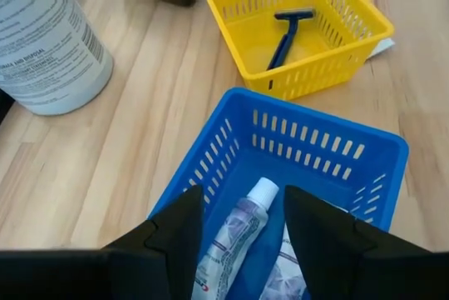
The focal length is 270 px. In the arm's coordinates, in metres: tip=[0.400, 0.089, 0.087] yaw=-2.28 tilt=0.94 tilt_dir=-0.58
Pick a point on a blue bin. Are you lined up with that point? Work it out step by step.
Blue bin: at (269, 138)
Going straight down, the gripper lands at: (258, 251)
Offset right in the image ~ 0.016 m
Offset up in the image ~ 0.074 m
Image right, in the arm's axes = (cos(yaw), sin(yaw)) = (cos(-2.28), sin(-2.28)) = (-0.651, -0.759)
Image up, in the arm's axes = (-sin(yaw), cos(yaw)) = (0.759, -0.651)
Move = offset right * image right + offset up * image up = 0.016 * (-0.651, -0.759) + 0.074 * (0.759, -0.651) = (0.046, -0.060) m
Goal = tip + move = (0.400, 0.089) + (0.046, -0.060) = (0.446, 0.029) m
Distance to move = sqrt(0.046**2 + (-0.060)**2) = 0.076 m
Lined up (within 0.02 m)? 0.076 >= 0.02, so no
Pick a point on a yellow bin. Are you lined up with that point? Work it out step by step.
Yellow bin: at (337, 37)
Going straight down, the gripper lands at: (258, 251)
Offset right in the image ~ 0.086 m
Offset up in the image ~ 0.174 m
Image right, in the arm's axes = (cos(yaw), sin(yaw)) = (cos(-2.28), sin(-2.28)) = (-0.651, -0.759)
Image up, in the arm's axes = (-sin(yaw), cos(yaw)) = (0.759, -0.651)
Move = offset right * image right + offset up * image up = 0.086 * (-0.651, -0.759) + 0.174 * (0.759, -0.651) = (0.076, -0.179) m
Goal = tip + move = (0.400, 0.089) + (0.076, -0.179) = (0.476, -0.090) m
Distance to move = sqrt(0.076**2 + (-0.179)**2) = 0.194 m
Lined up (within 0.02 m)? 0.194 >= 0.02, so no
